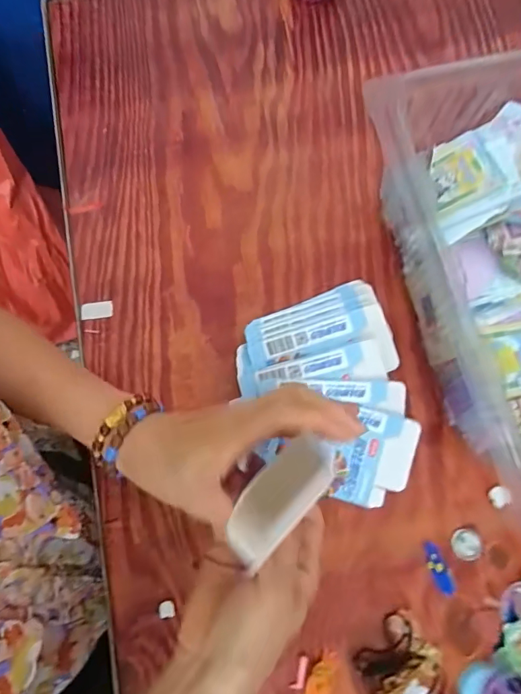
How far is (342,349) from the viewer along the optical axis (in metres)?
0.40

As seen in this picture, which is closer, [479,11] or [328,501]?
[328,501]

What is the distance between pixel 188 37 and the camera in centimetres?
49.7

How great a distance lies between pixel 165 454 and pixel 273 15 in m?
0.54

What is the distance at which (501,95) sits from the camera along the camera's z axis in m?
0.38

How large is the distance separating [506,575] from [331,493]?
0.16 m

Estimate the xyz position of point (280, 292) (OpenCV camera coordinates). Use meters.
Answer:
(0.017, -0.059, 0.441)

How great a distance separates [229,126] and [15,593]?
476 mm

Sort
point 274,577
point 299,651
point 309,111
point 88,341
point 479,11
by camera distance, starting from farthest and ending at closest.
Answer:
point 479,11
point 309,111
point 88,341
point 299,651
point 274,577

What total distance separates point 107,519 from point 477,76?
0.49m

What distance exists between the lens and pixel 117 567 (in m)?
0.38

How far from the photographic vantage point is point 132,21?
51.6 centimetres

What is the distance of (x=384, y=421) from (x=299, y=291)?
0.488ft

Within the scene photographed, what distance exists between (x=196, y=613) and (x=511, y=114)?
1.545 ft

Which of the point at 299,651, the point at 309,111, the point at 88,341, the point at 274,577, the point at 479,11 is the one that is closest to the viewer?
the point at 274,577

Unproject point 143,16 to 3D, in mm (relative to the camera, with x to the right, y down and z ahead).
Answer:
(-159, -443, 522)

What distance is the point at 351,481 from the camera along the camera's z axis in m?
0.40

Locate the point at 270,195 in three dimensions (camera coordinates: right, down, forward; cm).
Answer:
(0.8, -16.9, 45.7)

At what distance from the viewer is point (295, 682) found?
0.37 m

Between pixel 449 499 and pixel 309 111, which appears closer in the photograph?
pixel 449 499

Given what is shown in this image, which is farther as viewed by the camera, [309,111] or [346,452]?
[309,111]

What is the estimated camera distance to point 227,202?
1.479 feet

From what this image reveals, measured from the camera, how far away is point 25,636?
266mm
